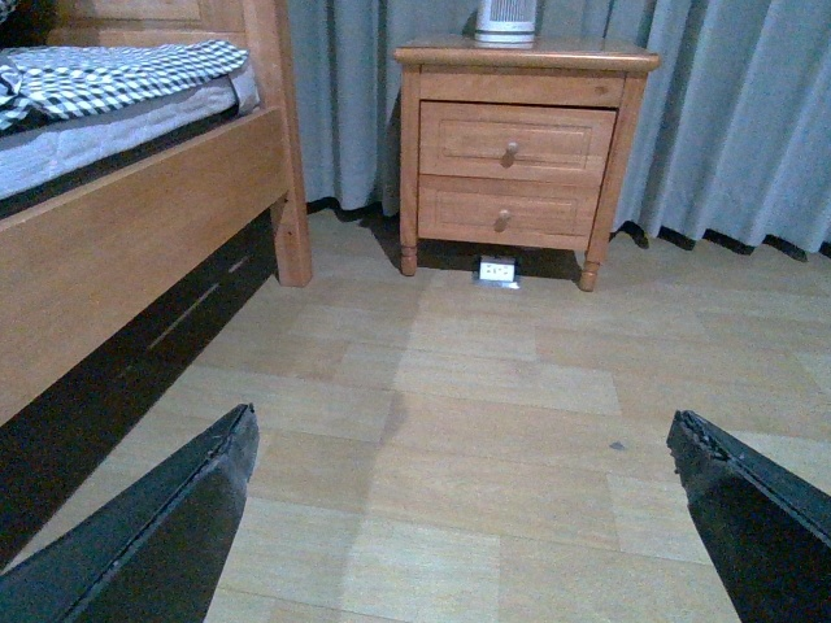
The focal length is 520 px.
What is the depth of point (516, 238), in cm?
112.0
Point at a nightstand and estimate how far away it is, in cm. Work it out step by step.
Pixel: (517, 135)
Edges: (401, 148), (625, 168)
Apparent size = sqrt((625 - 401)**2 + (168 - 148)**2) = 225 px
Actual size ~ 44.0 cm
Depth = focal length * actual size / apparent size = 520 * 44.0 / 225 = 101.7 cm
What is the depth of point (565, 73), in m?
0.93
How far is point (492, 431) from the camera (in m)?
0.81
